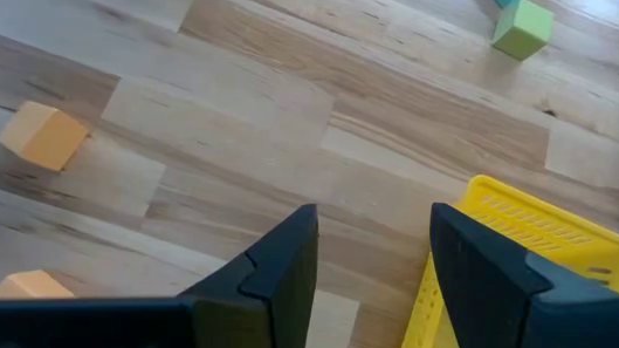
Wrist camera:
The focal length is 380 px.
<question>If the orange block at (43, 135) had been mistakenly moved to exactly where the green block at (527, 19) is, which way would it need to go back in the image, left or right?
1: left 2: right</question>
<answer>1</answer>
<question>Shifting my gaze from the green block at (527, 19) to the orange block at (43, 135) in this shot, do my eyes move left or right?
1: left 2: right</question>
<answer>1</answer>
